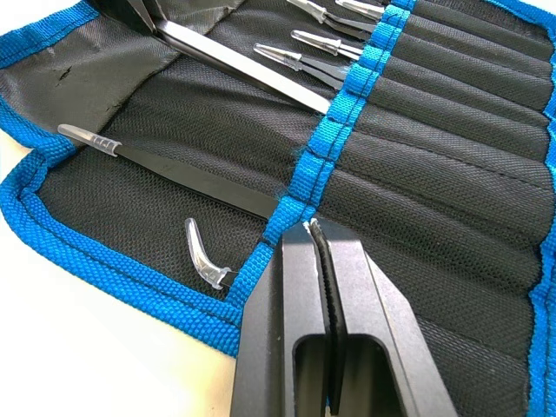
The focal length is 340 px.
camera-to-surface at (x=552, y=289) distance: 9.6 cm
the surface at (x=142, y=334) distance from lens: 9.1 cm
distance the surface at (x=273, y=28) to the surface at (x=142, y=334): 14.0 cm
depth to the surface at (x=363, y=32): 16.0 cm
